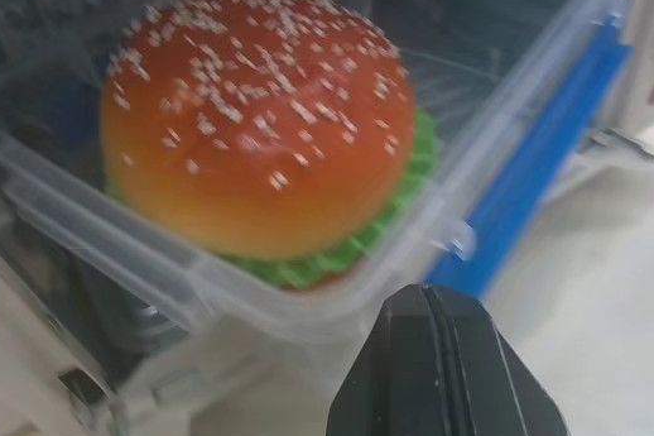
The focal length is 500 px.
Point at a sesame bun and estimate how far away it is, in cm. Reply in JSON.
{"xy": [259, 105], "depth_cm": 13.3}
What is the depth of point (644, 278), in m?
0.224
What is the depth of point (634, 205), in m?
0.257
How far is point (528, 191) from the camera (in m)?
0.164
